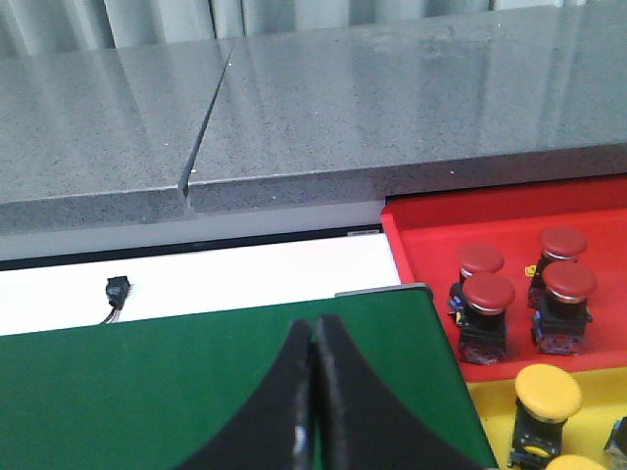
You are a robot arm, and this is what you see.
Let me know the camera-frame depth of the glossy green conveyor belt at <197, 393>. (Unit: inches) 13 in
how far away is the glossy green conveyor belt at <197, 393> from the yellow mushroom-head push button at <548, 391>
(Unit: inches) 9 in
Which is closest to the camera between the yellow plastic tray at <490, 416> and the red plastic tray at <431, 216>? the yellow plastic tray
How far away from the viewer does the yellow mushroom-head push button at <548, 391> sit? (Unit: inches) 12 in
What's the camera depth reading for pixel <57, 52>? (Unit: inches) 41 in
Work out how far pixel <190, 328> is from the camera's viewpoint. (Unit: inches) 15 in
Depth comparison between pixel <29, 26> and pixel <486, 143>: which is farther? pixel <29, 26>
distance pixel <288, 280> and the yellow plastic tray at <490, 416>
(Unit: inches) 9 in
